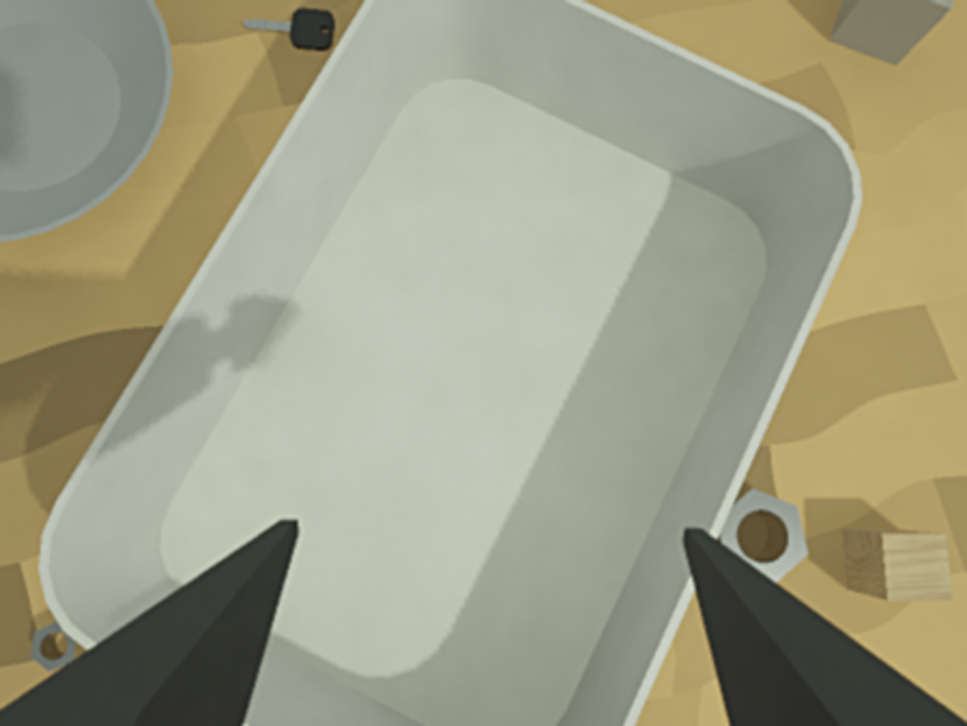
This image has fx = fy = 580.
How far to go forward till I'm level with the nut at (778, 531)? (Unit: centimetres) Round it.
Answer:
~12 cm
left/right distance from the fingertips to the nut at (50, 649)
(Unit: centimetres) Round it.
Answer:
left: 21 cm
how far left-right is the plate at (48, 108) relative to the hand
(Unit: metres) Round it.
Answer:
left: 0.23 m
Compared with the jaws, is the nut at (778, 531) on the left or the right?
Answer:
right
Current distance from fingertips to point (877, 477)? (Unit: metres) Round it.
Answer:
~0.26 m
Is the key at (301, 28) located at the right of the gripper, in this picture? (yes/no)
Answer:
no
